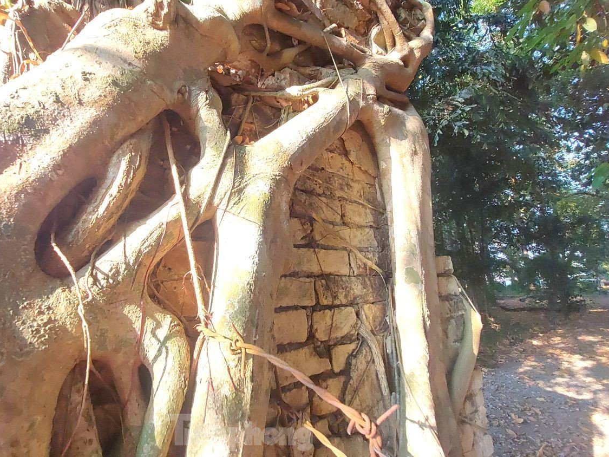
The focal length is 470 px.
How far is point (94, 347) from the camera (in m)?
0.980
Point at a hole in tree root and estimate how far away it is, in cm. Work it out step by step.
Position in the image: (59, 226)
Endpoints: (41, 268), (87, 178)
Apparent size = sqrt((87 - 41)^2 + (268 - 178)^2) = 101 px
True size ≈ 23.0 cm
Distance from the camera = focal length * true size / apparent size = 470 * 23.0 / 101 = 107.0 cm
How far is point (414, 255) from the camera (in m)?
1.467
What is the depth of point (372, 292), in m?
1.543
